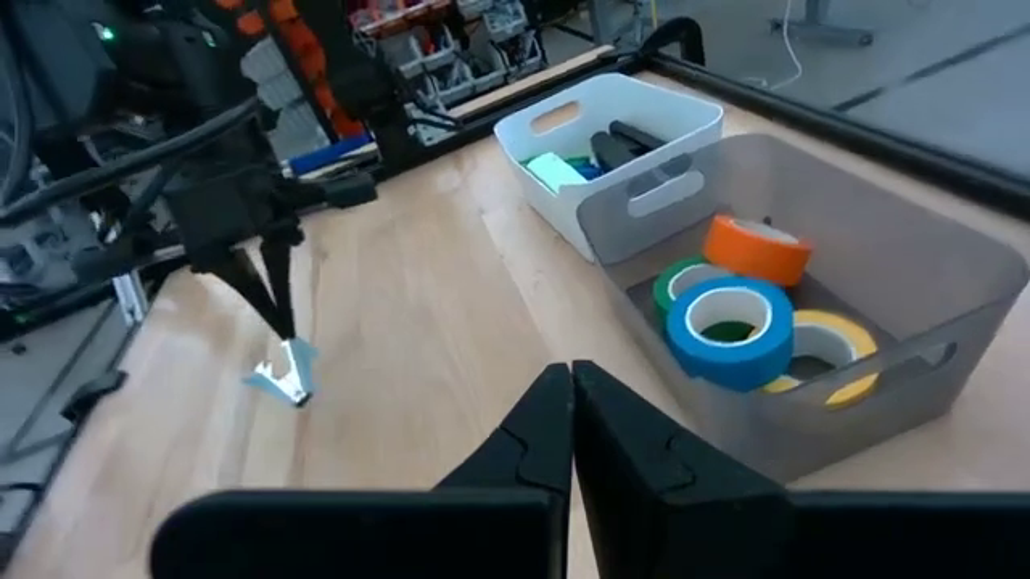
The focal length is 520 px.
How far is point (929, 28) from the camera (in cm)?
255.3
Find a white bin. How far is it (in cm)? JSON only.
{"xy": [613, 97], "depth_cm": 52.9}
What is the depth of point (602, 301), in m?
0.391
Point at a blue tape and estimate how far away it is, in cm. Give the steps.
Pixel: (737, 364)
Edge pixels: (667, 334), (792, 334)
Span in pixels = 792 − 667 = 125 px
Physical span ≈ 6.0 cm
Depth = focal length × physical span / span in pixels = 520 × 6.0 / 125 = 25.0 cm
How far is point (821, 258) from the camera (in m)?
0.324
